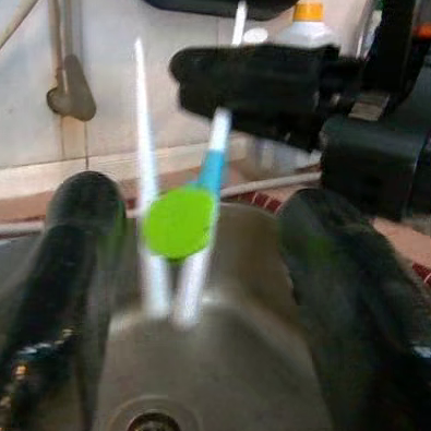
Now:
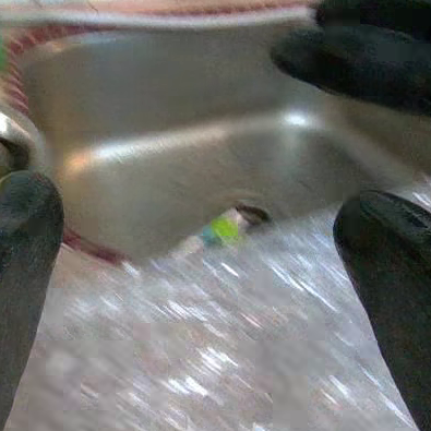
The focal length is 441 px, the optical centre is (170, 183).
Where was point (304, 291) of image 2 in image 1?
out of view
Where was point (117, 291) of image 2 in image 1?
out of view
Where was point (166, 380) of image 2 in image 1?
out of view
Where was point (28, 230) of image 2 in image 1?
on the gripper
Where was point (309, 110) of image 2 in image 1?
[213, 289]
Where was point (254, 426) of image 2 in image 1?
out of view
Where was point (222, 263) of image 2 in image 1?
out of view
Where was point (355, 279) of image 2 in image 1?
on the gripper
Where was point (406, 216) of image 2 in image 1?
on the gripper
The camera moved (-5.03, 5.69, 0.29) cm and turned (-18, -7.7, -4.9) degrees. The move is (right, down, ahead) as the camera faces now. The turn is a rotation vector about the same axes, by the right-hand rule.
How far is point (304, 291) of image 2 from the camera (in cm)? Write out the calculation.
Match in image 1: out of view, so can't triangulate
Depth by eye ~ 15.0 cm
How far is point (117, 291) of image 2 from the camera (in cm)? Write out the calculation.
Match in image 1: out of view, so can't triangulate
Depth by eye ~ 14.9 cm
